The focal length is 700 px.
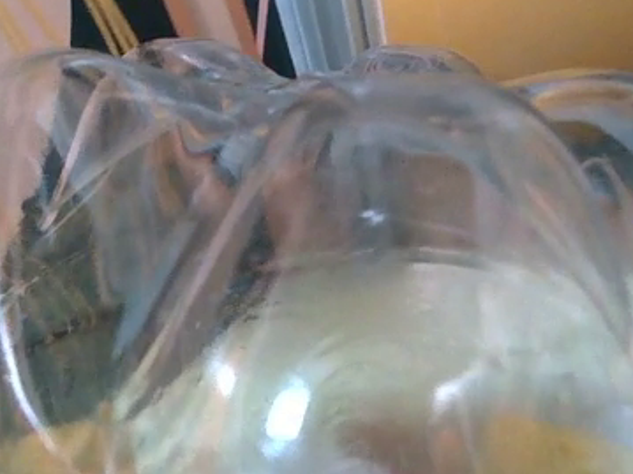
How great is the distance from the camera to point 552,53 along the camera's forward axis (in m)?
0.344

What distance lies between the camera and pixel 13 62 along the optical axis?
0.220m

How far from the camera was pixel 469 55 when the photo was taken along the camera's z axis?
36.9 cm

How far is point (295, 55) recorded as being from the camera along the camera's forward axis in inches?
14.64

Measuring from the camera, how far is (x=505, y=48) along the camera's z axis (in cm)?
35.4

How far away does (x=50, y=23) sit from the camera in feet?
0.757

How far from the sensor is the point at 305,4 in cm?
34.8
